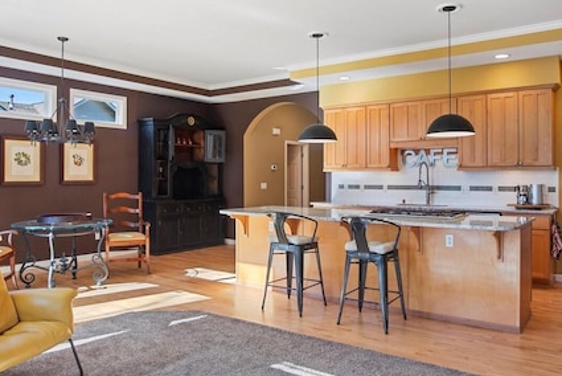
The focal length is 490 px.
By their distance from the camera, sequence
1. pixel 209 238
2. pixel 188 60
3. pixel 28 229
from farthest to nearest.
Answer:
1. pixel 209 238
2. pixel 188 60
3. pixel 28 229

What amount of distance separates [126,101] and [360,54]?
384 cm

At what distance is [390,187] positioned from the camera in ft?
23.3

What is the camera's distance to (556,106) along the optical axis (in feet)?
19.0

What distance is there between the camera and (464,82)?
6159 millimetres

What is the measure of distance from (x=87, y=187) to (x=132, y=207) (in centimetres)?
78

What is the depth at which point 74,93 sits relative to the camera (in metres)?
7.15

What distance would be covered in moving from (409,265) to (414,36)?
2.63 meters

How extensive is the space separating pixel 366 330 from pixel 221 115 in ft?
19.9

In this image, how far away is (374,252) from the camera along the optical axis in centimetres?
404

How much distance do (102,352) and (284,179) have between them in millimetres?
6532

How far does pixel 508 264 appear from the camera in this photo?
13.1 ft

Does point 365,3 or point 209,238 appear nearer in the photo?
point 365,3

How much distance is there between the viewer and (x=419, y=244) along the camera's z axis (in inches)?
173

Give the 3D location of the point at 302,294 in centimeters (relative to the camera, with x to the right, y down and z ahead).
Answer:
(20, 100, 458)

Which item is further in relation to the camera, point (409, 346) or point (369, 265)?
point (369, 265)

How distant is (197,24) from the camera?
504 centimetres

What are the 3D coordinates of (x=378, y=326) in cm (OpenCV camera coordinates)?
(84, 118, 415)

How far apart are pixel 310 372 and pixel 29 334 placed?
1713 millimetres

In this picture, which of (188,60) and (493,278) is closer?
(493,278)

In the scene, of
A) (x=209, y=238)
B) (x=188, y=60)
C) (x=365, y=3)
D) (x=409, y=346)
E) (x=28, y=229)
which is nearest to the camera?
(x=409, y=346)

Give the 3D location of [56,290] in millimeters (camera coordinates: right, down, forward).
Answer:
(-1467, 668, 3226)

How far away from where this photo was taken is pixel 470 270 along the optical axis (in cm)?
416
